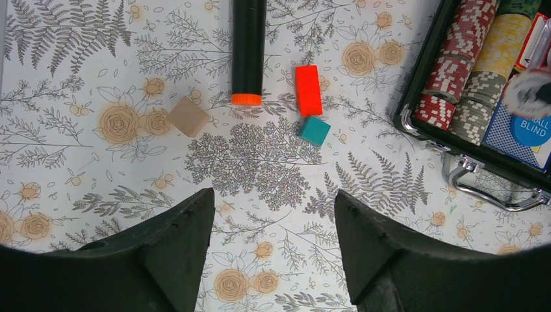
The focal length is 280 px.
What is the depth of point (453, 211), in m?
0.350
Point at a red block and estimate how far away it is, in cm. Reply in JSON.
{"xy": [307, 80], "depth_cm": 30.5}
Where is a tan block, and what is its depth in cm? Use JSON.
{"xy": [188, 117], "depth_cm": 28.0}
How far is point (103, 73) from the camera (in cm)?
29.8
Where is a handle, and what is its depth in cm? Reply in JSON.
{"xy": [467, 167], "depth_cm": 31.5}
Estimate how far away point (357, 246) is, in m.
0.104
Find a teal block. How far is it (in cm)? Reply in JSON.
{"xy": [314, 130], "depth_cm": 30.0}
